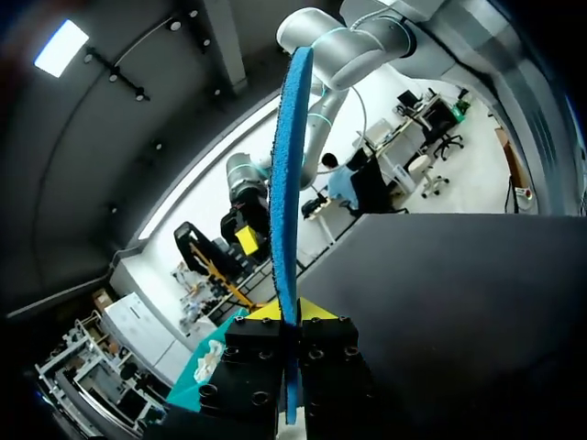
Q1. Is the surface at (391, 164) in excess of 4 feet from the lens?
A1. yes

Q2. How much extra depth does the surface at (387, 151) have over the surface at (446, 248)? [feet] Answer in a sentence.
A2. Relative to the camera, the surface at (387, 151) is deeper than the surface at (446, 248) by 9.4 feet.

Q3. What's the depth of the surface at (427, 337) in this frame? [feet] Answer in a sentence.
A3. In camera coordinates, the surface at (427, 337) has a depth of 0.7 feet.

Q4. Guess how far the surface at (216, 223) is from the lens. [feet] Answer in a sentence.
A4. The distance from the camera to the surface at (216, 223) is 10.0 feet.

